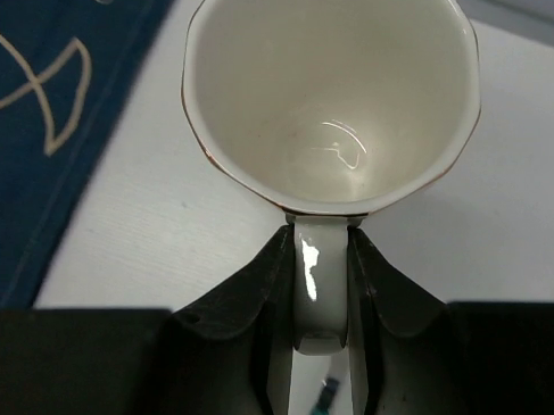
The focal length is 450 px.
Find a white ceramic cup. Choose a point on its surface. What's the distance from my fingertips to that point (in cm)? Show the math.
Where the fingertips would meet: at (320, 235), depth ≈ 14.9 cm
White ceramic cup: at (330, 80), depth ≈ 17.4 cm
Forward = object depth - fingertip depth = 17.4 - 14.9 = 2.5 cm
Right of the fingertips ≈ 0.4 cm
Down from the fingertips ≈ -5.7 cm
Total distance = √(forward² + right² + down²) = √(2.5² + 0.4² + (-5.7)²) = 6.2 cm
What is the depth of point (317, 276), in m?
0.123
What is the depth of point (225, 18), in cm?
13.0
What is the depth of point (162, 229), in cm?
33.7
